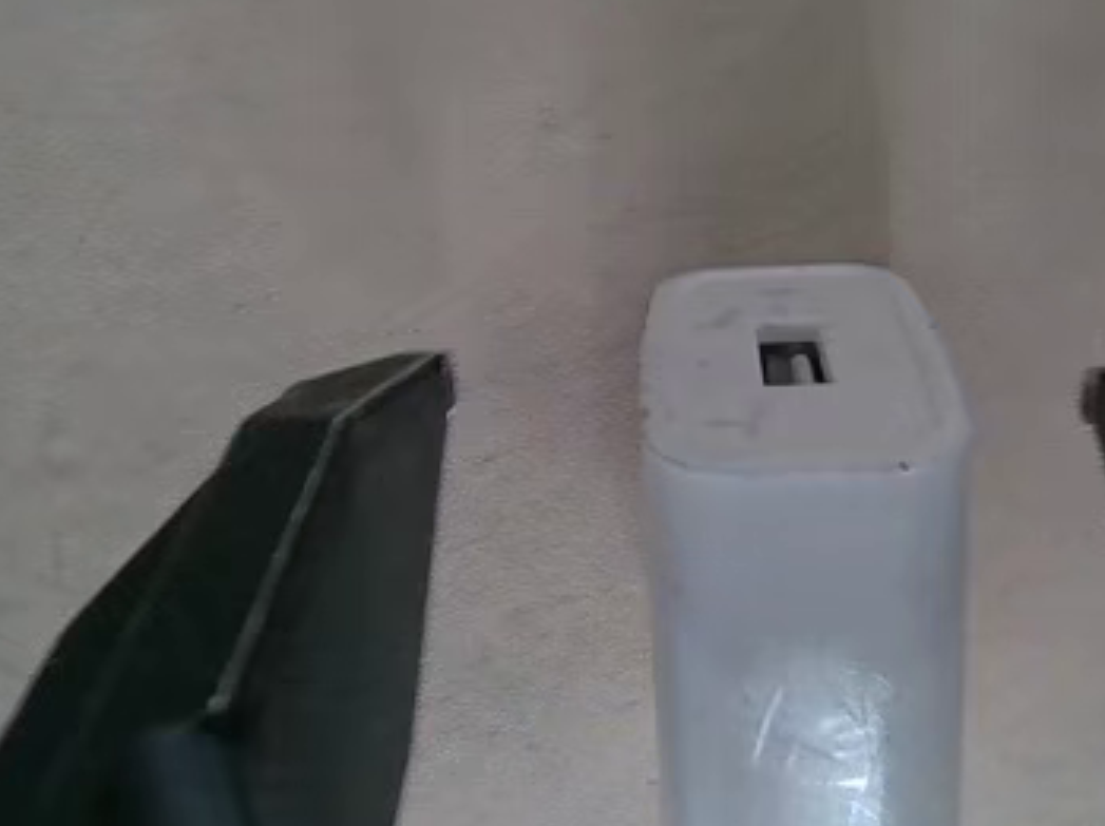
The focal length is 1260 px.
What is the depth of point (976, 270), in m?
0.117
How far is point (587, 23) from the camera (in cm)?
11.0
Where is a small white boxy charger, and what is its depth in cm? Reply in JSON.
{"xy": [802, 397], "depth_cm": 9.6}
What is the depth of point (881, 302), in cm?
10.8
